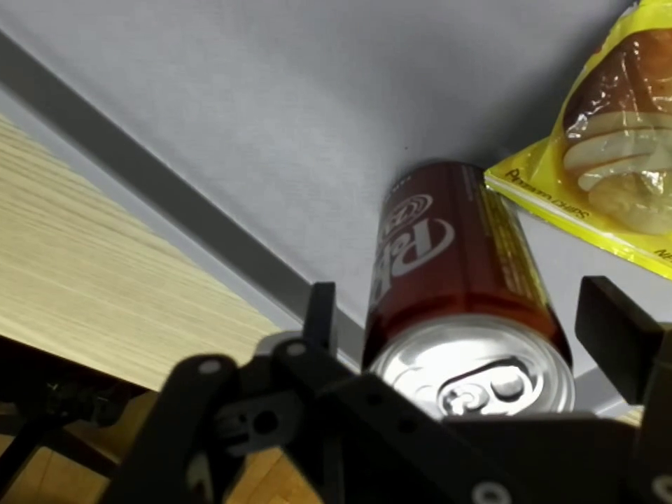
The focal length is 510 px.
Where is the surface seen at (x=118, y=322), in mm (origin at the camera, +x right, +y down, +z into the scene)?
(-116, 38, 282)

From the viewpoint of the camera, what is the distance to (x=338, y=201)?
0.224 metres

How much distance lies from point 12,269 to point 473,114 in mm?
240

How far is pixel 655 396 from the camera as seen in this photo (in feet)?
0.286

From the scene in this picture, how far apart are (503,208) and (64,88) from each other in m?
0.180

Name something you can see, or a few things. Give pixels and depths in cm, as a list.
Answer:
- red can [436,273]: 13.5 cm
- yellow chip bag [653,141]: 15.1 cm

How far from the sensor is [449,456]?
76mm

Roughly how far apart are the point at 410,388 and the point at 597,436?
0.053 m

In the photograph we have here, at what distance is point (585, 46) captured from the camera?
17.7cm

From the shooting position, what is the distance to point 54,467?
163.3 centimetres

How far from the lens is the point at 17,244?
26.3 cm

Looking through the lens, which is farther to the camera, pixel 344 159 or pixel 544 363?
pixel 344 159

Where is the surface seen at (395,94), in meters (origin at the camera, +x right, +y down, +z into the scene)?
(0.023, -0.061, 0.196)

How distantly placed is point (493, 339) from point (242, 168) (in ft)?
0.456

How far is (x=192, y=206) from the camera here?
22.9cm

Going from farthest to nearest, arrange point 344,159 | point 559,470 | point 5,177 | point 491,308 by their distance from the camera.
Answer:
point 5,177 → point 344,159 → point 491,308 → point 559,470

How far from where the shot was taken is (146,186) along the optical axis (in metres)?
0.221

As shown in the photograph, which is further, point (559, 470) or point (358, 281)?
point (358, 281)
